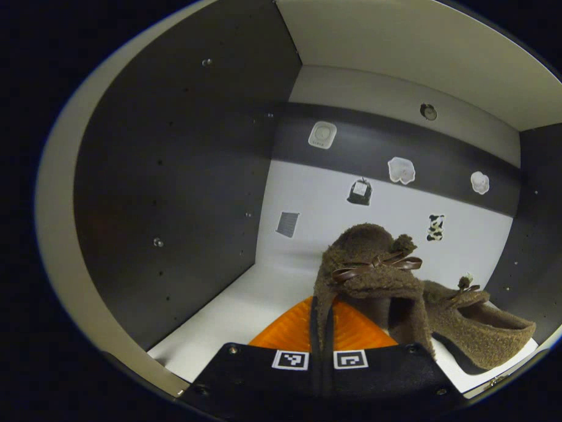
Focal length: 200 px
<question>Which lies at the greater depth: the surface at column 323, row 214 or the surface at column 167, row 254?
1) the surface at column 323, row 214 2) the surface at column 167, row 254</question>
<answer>1</answer>
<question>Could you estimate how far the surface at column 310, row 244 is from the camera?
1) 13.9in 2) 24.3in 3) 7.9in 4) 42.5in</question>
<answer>1</answer>
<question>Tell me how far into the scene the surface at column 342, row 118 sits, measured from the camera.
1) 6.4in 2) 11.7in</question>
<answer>2</answer>
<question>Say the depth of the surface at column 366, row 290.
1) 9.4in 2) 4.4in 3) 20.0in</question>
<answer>2</answer>
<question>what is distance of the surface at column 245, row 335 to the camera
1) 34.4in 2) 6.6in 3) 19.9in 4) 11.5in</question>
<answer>2</answer>
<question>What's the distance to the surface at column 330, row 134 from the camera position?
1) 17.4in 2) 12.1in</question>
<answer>2</answer>
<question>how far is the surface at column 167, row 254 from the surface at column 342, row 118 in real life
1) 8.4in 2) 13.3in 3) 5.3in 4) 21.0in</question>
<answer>2</answer>
